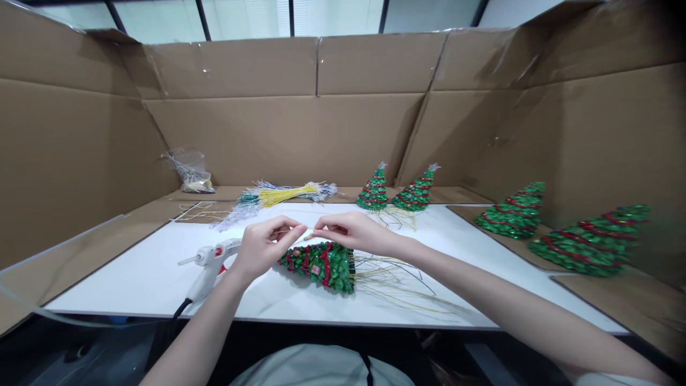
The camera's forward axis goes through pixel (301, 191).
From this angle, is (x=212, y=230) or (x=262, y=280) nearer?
(x=262, y=280)

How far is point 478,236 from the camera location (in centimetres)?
41.0

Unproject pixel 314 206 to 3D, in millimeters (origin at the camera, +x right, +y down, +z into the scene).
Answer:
(44, 69, 579)

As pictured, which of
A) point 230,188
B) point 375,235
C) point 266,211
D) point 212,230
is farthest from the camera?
point 230,188

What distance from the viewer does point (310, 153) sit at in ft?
2.189

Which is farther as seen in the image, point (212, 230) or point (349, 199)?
point (349, 199)

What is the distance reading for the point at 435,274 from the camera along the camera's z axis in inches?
7.86

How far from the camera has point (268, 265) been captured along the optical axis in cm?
21.2

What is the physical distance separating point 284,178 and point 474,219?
645 mm

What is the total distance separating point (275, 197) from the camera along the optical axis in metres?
0.587

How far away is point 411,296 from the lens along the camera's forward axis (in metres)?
0.273

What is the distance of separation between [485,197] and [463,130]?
0.339 meters

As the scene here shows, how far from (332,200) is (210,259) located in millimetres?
432

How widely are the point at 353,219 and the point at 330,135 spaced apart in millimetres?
511

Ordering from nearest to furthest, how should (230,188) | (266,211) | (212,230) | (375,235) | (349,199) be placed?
(375,235) → (212,230) → (266,211) → (349,199) → (230,188)

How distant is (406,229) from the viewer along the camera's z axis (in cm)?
44.6

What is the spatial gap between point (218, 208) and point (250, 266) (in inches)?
16.62

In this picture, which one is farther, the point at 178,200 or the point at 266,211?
the point at 178,200

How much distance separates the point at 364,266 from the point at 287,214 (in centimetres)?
29.7

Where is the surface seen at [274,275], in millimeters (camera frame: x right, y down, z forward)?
(-51, 209, 316)

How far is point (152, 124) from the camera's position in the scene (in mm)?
603

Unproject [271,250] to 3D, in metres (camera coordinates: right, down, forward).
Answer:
(-0.039, 0.099, 0.214)

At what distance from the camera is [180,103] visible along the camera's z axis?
593 millimetres
